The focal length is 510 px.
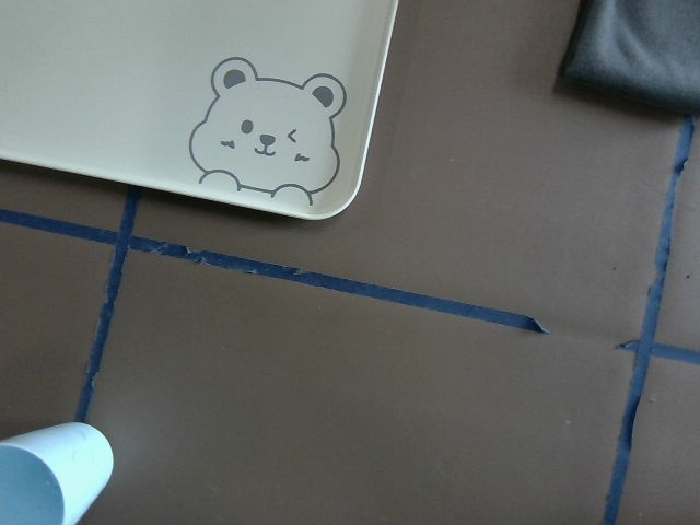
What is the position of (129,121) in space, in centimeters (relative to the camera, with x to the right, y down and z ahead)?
(-16.5, -10.4, 37.7)

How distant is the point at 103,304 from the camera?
0.374 meters

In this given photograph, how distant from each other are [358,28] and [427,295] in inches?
8.13

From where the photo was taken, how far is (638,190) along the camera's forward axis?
376mm

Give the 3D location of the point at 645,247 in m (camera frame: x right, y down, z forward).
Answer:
(0.218, -0.010, 0.374)

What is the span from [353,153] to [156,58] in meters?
0.165

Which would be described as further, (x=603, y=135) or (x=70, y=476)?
(x=603, y=135)

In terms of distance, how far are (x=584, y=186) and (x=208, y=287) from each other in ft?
0.948

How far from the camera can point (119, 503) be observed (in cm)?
36.7

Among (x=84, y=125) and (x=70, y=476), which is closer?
(x=70, y=476)

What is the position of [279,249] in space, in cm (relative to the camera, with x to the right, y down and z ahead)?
(-5.3, -0.8, 37.5)

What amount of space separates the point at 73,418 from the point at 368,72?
33.5cm

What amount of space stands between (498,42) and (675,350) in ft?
0.867

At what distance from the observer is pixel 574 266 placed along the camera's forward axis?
374mm

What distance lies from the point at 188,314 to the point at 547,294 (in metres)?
0.265

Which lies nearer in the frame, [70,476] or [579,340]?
[70,476]

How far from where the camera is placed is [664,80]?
1.183ft

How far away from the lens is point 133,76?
0.379 metres

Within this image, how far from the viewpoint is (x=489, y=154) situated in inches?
14.86

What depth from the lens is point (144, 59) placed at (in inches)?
14.93

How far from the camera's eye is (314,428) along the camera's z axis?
1.214ft
